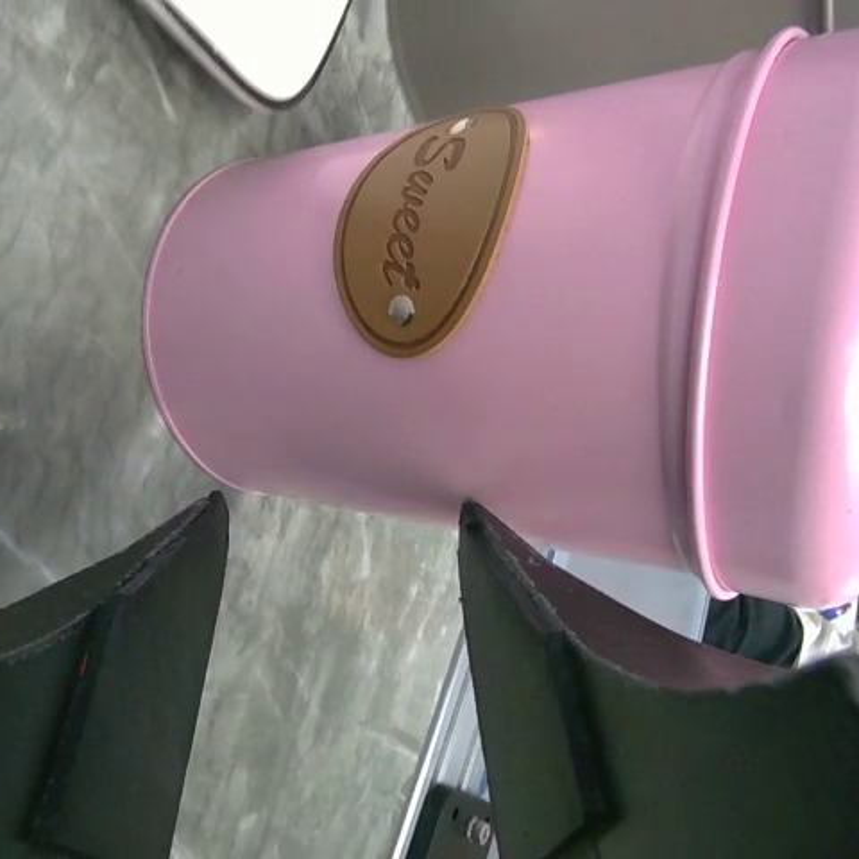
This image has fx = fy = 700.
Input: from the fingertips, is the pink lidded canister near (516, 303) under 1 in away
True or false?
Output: False
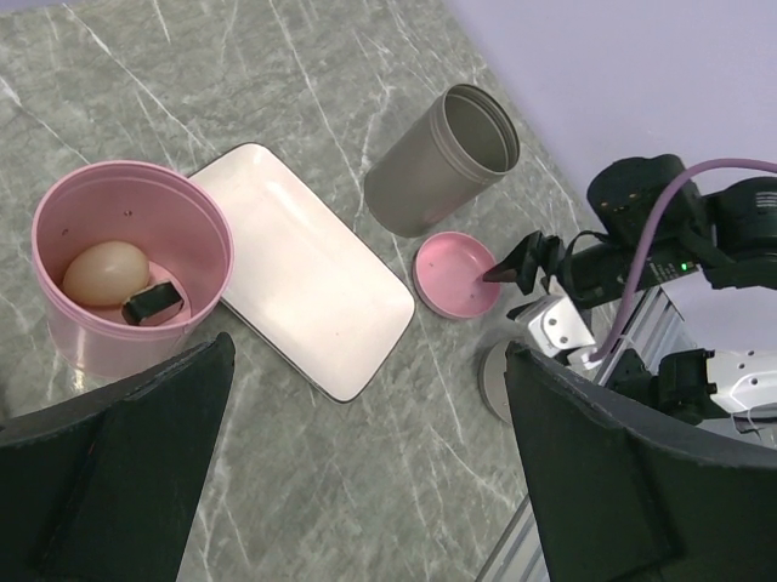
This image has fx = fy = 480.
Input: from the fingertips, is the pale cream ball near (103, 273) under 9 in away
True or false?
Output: False
